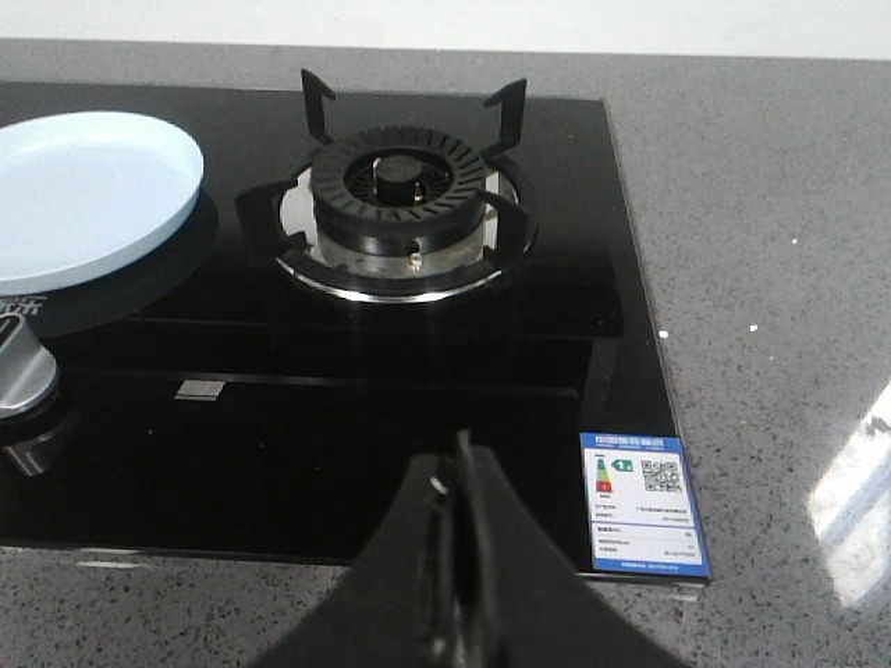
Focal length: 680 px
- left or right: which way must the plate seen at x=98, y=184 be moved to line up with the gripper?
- right
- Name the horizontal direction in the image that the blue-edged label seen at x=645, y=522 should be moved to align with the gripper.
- left
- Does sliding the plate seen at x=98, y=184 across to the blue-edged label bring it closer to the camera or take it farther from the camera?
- closer
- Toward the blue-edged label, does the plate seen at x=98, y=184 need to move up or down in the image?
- down
